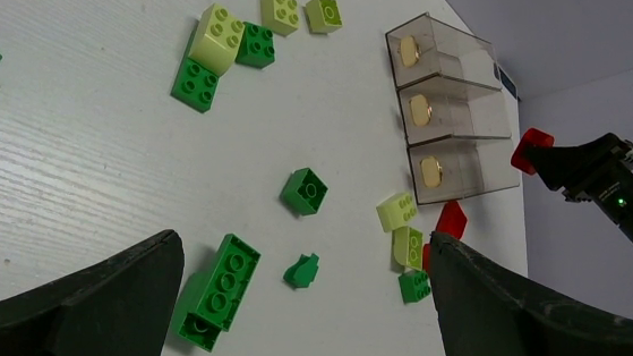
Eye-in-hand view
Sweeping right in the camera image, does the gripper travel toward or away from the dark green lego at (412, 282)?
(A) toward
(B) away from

(A)

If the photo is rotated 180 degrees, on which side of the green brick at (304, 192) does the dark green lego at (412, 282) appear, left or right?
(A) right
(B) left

(B)

